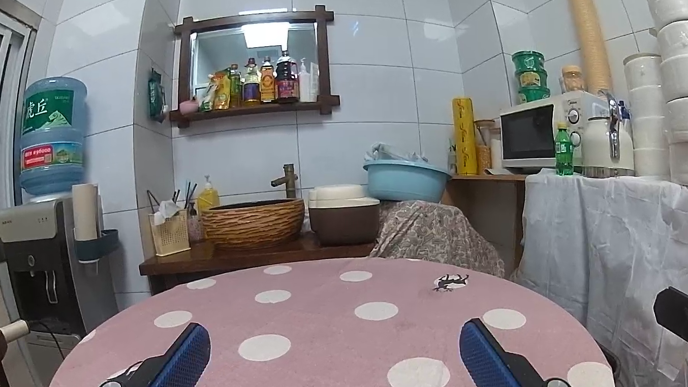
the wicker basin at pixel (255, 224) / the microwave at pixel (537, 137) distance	40 inches
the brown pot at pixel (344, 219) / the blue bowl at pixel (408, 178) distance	12 inches
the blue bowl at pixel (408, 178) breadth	5 inches
